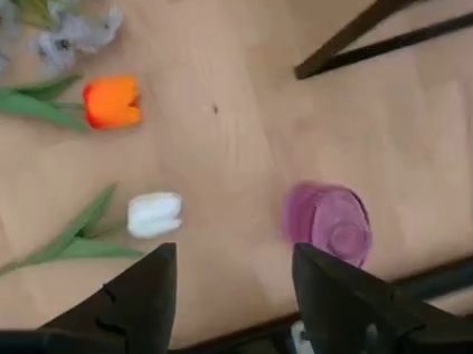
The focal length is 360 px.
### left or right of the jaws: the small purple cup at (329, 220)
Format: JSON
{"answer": "right"}

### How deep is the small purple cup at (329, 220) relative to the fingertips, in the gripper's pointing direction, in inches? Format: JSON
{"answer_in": 5.4}

